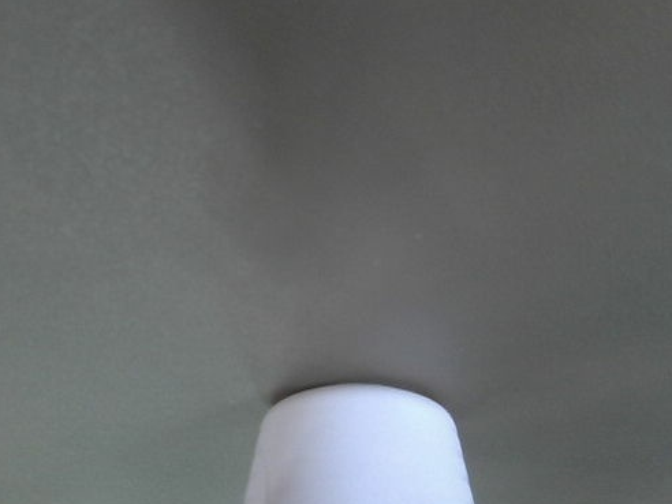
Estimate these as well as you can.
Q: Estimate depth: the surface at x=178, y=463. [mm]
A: 245 mm.
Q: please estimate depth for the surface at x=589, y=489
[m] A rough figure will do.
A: 0.26 m.
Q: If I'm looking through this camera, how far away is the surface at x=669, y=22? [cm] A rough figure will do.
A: 8 cm.
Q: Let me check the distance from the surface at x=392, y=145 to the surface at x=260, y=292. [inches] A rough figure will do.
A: 2 in.
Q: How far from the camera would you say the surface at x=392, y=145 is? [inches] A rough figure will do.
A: 4 in.
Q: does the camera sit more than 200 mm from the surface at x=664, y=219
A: No.
